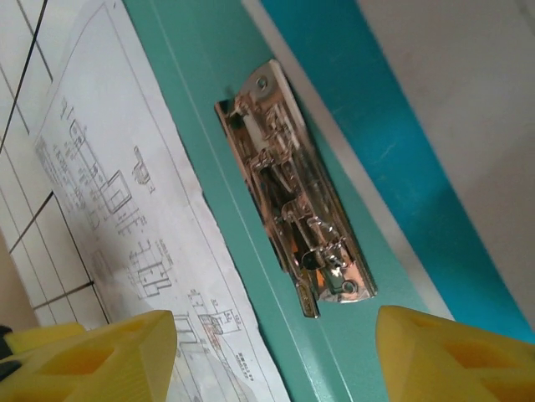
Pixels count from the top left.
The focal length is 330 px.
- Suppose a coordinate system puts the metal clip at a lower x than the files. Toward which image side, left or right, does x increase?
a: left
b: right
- a: left
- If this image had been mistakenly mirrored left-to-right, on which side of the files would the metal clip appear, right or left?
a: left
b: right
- a: left
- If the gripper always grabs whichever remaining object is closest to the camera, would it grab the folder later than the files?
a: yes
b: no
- b: no
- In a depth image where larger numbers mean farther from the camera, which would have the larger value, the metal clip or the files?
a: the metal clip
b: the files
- b: the files
